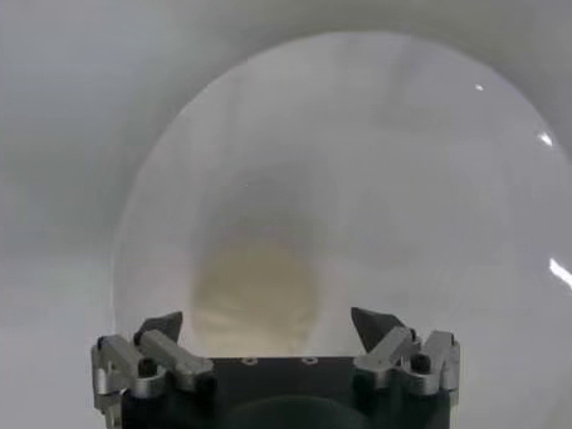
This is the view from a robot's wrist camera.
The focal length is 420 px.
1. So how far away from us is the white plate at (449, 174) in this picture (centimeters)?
Roughly 28.8 centimeters
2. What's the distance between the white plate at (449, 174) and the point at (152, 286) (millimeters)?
Roughly 209 millimeters
